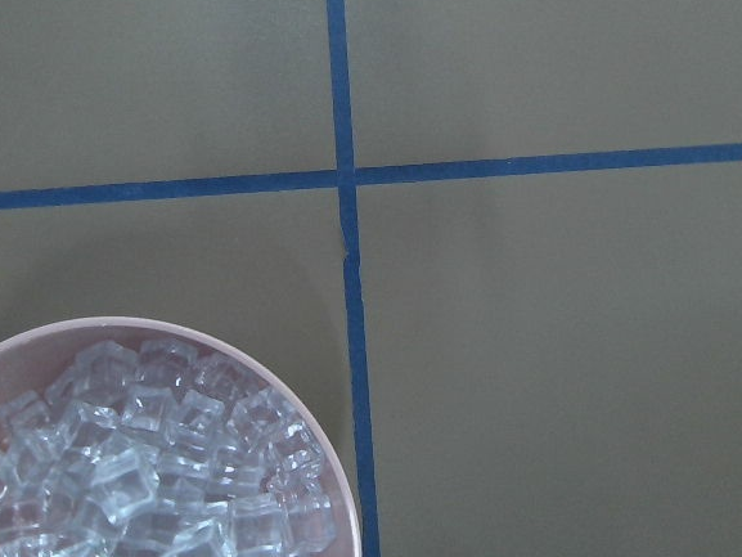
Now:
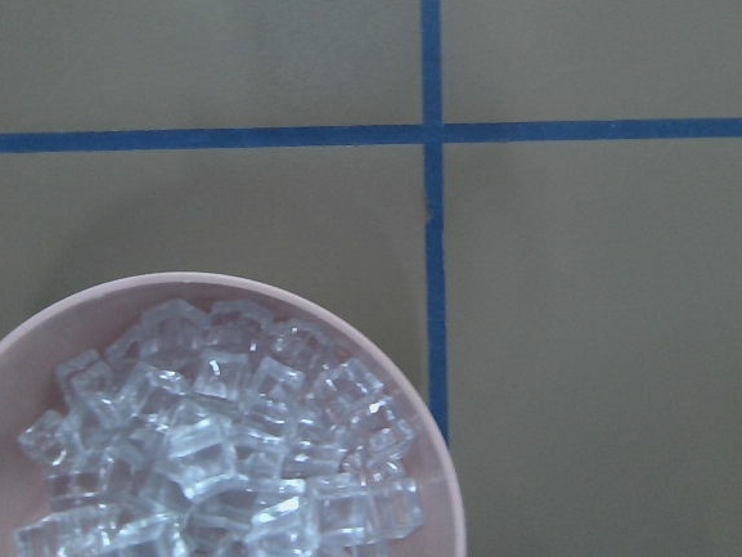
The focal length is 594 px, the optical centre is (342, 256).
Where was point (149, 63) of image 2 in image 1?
[85, 125]
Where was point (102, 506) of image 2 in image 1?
[42, 536]
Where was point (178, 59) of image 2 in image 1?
[111, 121]
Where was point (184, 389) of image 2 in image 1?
[116, 423]
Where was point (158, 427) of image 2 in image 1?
[93, 459]
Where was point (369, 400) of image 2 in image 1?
[286, 425]
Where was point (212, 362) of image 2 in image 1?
[136, 397]
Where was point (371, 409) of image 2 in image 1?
[289, 433]
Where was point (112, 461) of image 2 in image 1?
[49, 492]
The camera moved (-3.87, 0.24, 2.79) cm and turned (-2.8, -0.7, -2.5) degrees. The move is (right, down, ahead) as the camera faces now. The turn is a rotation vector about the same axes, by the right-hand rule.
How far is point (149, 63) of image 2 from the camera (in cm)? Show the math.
In image 1: (85, 125)
Lens distortion: small
With the camera's turn undone = (85, 125) rotated by (2.8, 0.7, 2.5) degrees = (97, 84)
Disparity in x = 97 − 149 = -52 px
Pixels from centre = 97 − 342 = -245 px
Depth = (focal length × move right − pixels from centre × move ahead) / disparity = (594 × (-3.87) − (-245) × 2.79) / (-52) = (-2298.78 − (-683.55)) / (-52) = -1615.23 / (-52) = 31.1 cm
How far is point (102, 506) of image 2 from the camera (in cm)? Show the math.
In image 1: (42, 536)
Lens distortion: small
With the camera's turn undone = (42, 536) rotated by (2.8, 0.7, 2.5) degrees = (46, 487)
Disparity in x = 46 − 102 = -56 px
Pixels from centre = 46 − 342 = -296 px
Depth = (focal length × move right − pixels from centre × move ahead) / disparity = (594 × (-3.87) − (-296) × 2.79) / (-56) = (-2298.78 − (-825.84)) / (-56) = -1472.94 / (-56) = 26.3 cm
